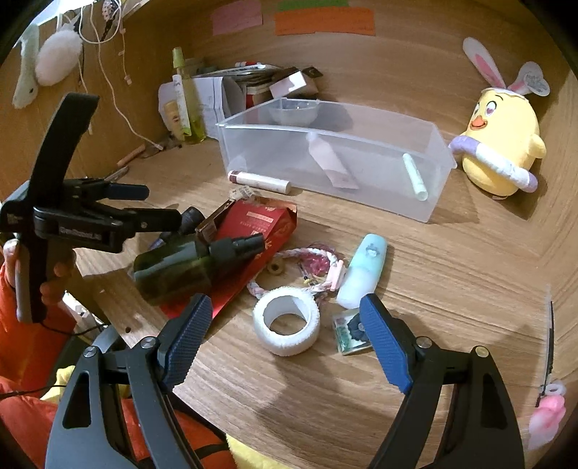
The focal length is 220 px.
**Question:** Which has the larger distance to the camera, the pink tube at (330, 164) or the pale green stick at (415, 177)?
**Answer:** pink tube

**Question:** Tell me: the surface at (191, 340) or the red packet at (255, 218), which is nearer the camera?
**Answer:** surface at (191, 340)

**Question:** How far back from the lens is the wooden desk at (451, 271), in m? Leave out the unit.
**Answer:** 0.157

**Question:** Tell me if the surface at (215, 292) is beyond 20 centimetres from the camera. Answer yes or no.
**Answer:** No

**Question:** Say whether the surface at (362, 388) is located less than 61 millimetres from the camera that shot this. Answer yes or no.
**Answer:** No

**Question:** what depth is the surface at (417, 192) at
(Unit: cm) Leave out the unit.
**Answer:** 18.4

